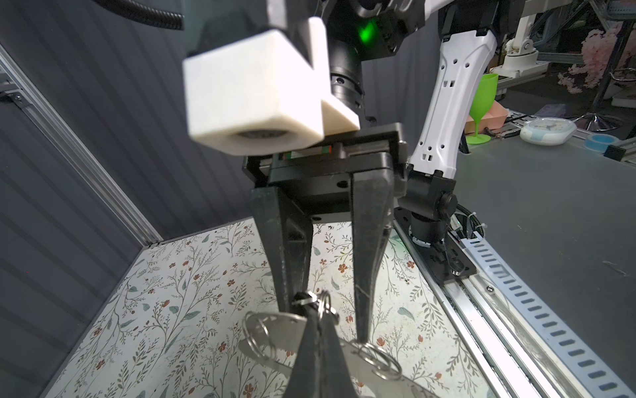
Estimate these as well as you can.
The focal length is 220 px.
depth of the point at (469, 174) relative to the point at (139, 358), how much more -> About 16.7 centimetres further away.
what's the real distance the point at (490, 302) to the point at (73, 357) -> Approximately 77.3 centimetres.
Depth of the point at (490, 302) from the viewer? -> Approximately 34.0 centimetres.
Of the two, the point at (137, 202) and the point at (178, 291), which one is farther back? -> The point at (137, 202) sits farther back.
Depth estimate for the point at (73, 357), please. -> Roughly 44.5 centimetres.
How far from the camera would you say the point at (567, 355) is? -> 27.4 centimetres.
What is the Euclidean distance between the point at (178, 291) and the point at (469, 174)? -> roughly 76.4 centimetres
